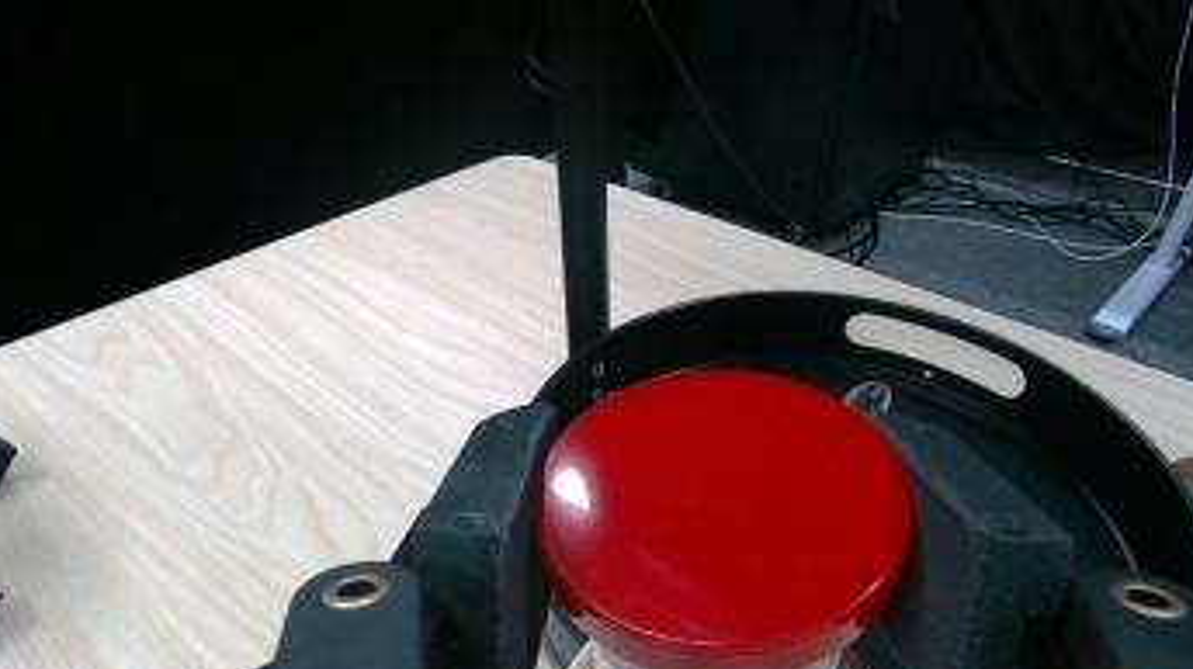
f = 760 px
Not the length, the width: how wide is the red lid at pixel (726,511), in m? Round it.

0.04 m

